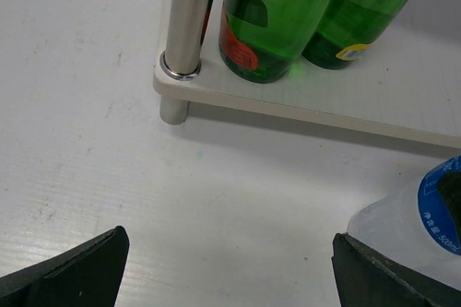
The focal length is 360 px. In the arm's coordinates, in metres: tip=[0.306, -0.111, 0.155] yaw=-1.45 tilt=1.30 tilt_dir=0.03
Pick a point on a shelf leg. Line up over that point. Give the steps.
Shelf leg: at (184, 29)
Spot straight below the gripper: (180, 290)
Gap right in the picture ≈ -0.024 m
Gap up in the picture ≈ 0.145 m
Picture right, in the arm's axes = (cos(yaw), sin(yaw)) = (cos(-1.45), sin(-1.45)) = (0.121, -0.993)
Picture up, in the arm's axes = (-sin(yaw), cos(yaw)) = (0.993, 0.121)
Move = gap right · picture right + gap up · picture up = -0.024 · (0.121, -0.993) + 0.145 · (0.993, 0.121) = (0.141, 0.041) m
New position = tip + move = (0.306, -0.111) + (0.141, 0.041) = (0.447, -0.070) m
Distance to move = √(0.141² + 0.041²) = 0.147 m
Lined up already (within 0.02 m)? 0.147 ≥ 0.02, so no
